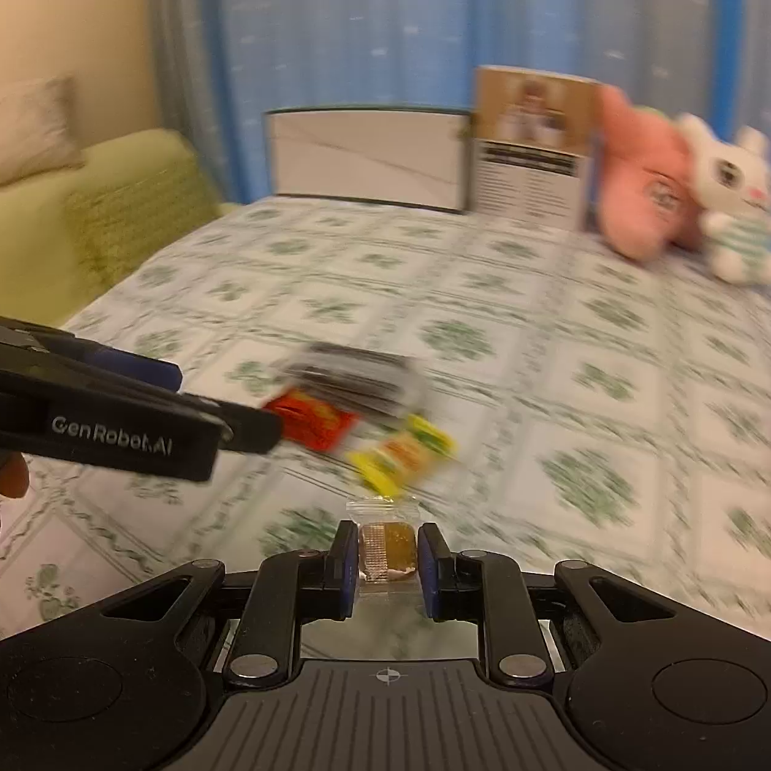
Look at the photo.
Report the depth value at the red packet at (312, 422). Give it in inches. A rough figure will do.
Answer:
I'd estimate 9 in.
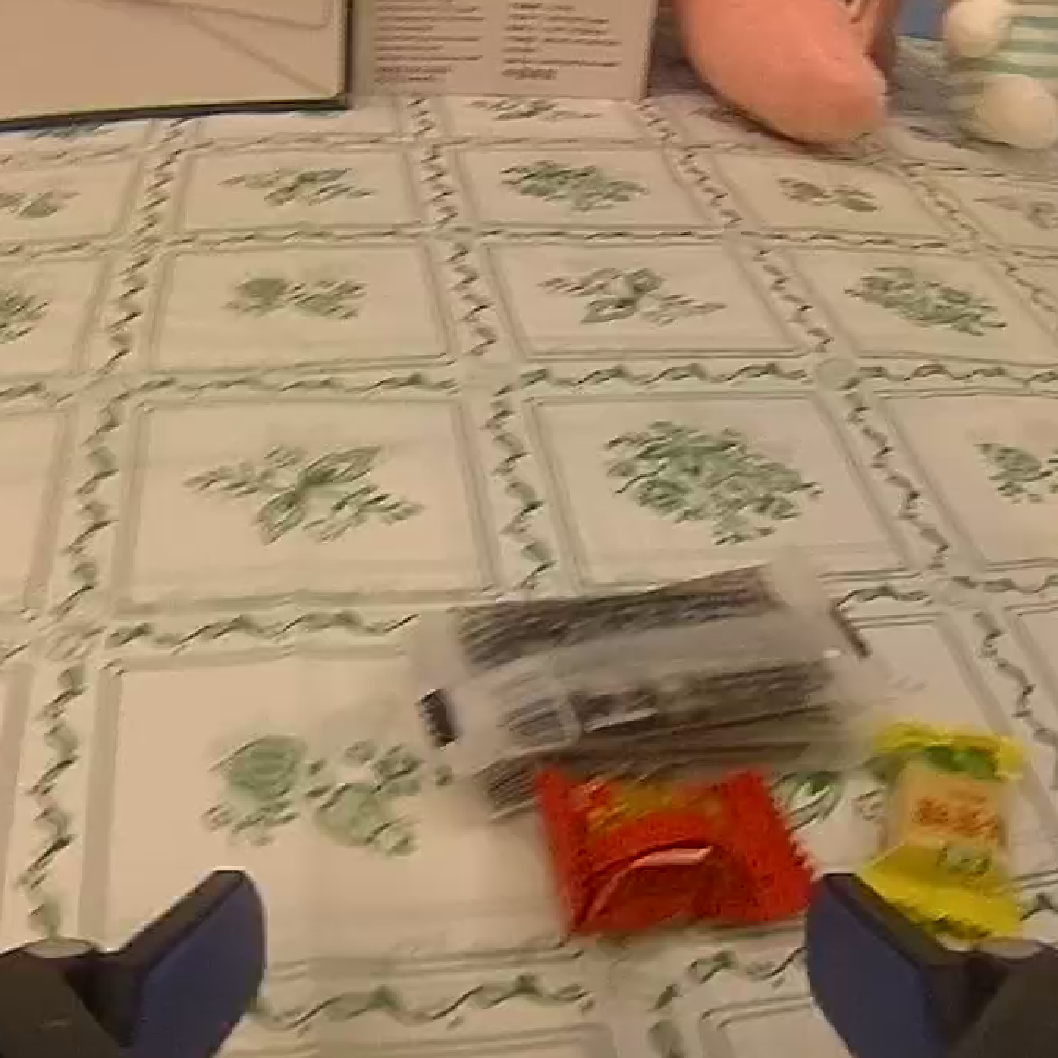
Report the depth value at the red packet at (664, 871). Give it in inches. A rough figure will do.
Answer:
I'd estimate 7 in.
